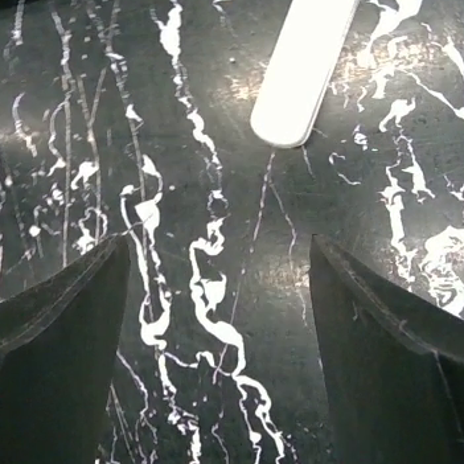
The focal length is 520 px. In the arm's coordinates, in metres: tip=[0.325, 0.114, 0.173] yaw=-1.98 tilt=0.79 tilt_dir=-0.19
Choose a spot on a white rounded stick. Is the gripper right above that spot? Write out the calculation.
White rounded stick: pixel (323, 7)
Where the gripper would land: (278, 188)
Error right in the picture ≈ 0.025 m
Error up in the picture ≈ 0.093 m
Picture right, in the arm's axes = (cos(yaw), sin(yaw)) = (cos(-1.98), sin(-1.98)) = (-0.398, -0.917)
Picture up, in the arm's axes = (-sin(yaw), cos(yaw)) = (0.917, -0.398)
Move = error right * picture right + error up * picture up = 0.025 * (-0.398, -0.917) + 0.093 * (0.917, -0.398) = (0.075, -0.060) m
Goal = tip + move = (0.325, 0.114) + (0.075, -0.060) = (0.400, 0.054) m
Distance to move = sqrt(0.075^2 + (-0.060)^2) = 0.096 m
Lined up (within 0.02 m)? 0.096 >= 0.02, so no
